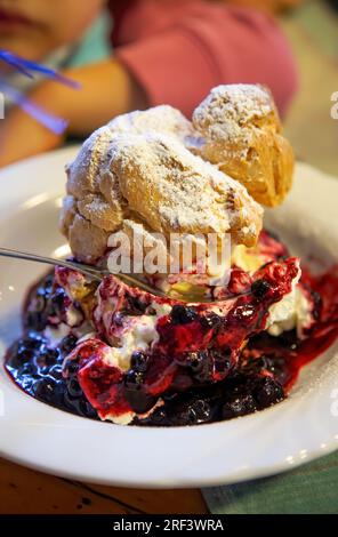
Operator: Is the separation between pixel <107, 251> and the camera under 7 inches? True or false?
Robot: false
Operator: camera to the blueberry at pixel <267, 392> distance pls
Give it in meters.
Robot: 0.344
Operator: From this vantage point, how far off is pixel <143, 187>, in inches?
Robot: 13.4
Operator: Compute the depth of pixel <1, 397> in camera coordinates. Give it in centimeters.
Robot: 33.5
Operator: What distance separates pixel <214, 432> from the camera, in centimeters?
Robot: 31.9
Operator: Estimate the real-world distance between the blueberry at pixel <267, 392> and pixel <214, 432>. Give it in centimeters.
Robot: 3.4
